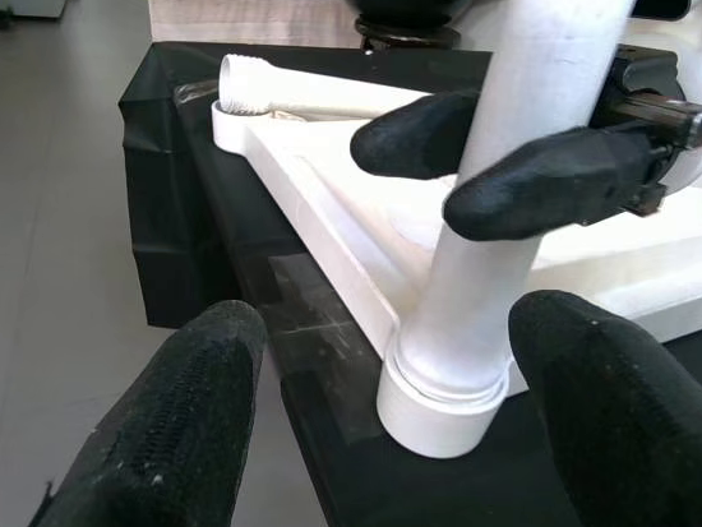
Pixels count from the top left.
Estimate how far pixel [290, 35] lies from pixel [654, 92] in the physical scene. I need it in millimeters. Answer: 1300 millimeters
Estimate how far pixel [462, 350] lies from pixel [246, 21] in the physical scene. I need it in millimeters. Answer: 1277 millimeters
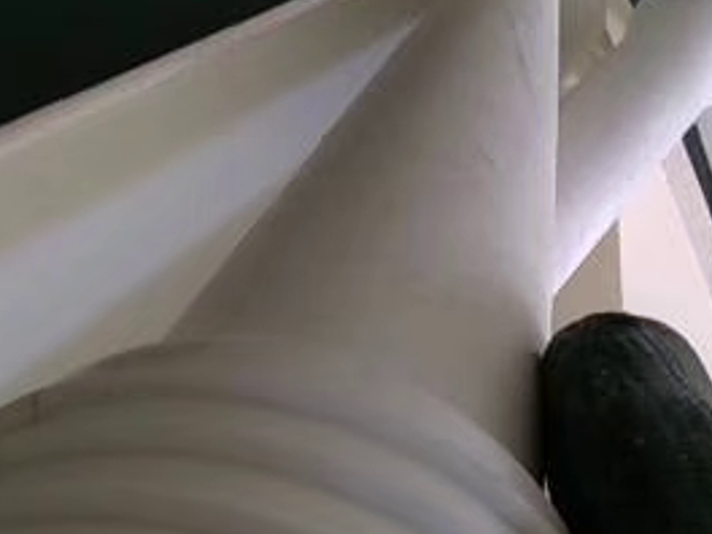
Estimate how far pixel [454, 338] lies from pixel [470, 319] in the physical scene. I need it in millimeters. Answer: 4 millimeters
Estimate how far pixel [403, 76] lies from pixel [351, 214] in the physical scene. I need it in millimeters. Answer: 40 millimeters
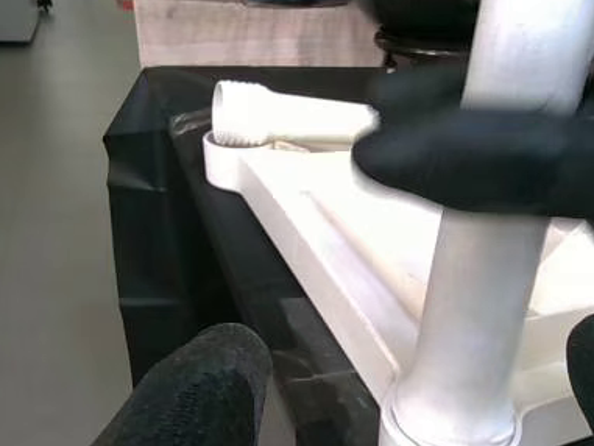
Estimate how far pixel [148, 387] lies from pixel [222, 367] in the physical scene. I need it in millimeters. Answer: 10 millimeters
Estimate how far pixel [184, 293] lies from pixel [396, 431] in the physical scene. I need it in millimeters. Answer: 749 millimeters
